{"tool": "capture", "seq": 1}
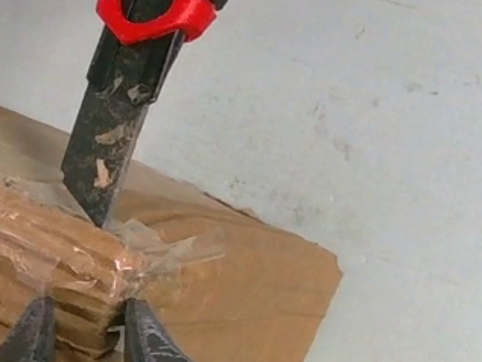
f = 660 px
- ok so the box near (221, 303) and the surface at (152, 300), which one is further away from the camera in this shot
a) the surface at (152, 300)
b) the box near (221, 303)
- b
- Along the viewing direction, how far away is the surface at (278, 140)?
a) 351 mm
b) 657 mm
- a
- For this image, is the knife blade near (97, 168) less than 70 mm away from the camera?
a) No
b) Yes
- a
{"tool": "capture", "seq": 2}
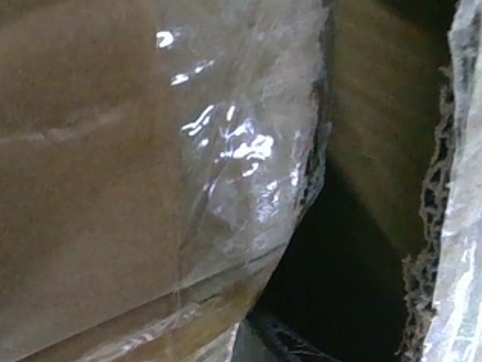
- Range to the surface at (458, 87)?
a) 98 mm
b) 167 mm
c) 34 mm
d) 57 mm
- a
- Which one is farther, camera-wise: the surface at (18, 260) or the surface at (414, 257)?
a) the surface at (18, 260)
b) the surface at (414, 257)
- b
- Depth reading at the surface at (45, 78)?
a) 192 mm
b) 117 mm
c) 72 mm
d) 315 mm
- c
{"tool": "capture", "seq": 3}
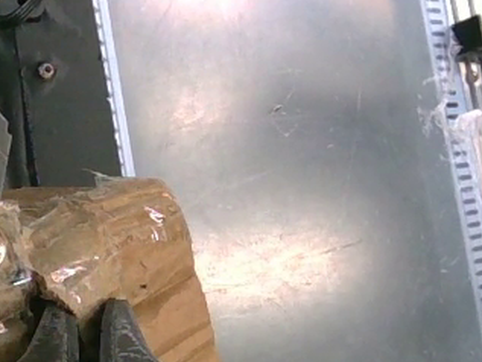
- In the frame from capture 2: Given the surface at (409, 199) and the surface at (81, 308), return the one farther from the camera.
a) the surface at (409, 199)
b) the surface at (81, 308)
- a
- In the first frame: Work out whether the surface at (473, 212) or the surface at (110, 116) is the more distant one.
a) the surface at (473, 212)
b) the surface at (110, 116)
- a
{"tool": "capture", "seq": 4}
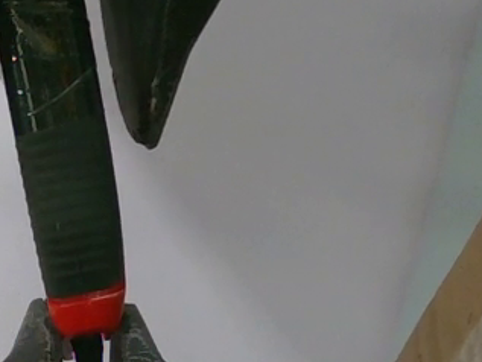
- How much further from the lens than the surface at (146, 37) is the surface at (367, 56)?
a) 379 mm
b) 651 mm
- b
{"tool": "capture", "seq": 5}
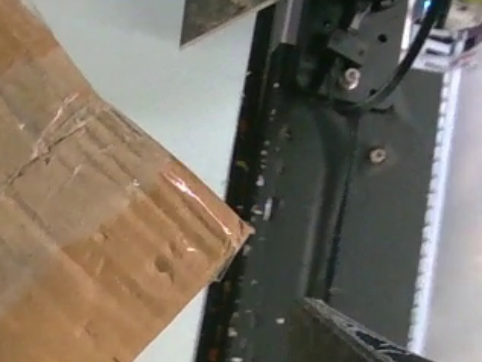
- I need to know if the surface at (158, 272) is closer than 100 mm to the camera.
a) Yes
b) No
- b
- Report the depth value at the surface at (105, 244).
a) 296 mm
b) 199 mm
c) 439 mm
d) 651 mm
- b
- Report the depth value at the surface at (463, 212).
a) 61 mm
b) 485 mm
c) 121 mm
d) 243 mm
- b
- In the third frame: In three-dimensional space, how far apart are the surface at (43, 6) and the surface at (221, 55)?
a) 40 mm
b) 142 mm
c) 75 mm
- b
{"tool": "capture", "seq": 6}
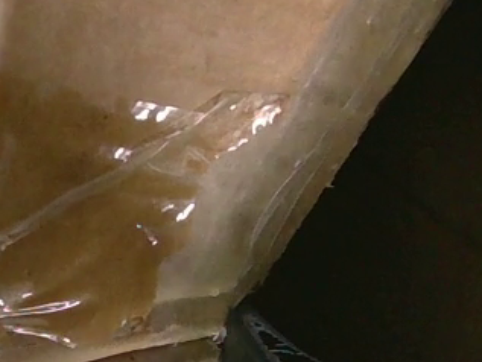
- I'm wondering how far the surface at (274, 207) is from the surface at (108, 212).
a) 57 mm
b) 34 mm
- b
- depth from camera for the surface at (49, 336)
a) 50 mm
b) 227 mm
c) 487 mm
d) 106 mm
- d
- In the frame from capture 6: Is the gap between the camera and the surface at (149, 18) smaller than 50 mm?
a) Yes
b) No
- b
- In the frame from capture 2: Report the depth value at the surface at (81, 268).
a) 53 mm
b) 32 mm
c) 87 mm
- c
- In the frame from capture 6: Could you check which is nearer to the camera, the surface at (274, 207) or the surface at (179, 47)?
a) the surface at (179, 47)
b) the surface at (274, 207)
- a
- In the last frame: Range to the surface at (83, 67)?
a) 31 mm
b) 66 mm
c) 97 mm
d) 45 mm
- c
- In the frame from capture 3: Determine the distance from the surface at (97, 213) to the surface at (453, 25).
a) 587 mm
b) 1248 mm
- a
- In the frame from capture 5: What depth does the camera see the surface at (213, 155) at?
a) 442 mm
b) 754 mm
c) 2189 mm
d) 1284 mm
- a
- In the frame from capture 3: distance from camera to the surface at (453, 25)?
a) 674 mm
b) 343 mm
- a
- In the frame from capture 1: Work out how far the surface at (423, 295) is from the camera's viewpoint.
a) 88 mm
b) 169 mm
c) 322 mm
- c
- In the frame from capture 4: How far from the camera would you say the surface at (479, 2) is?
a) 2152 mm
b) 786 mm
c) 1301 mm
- b
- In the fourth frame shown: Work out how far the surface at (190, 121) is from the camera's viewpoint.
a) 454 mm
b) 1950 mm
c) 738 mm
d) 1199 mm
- c
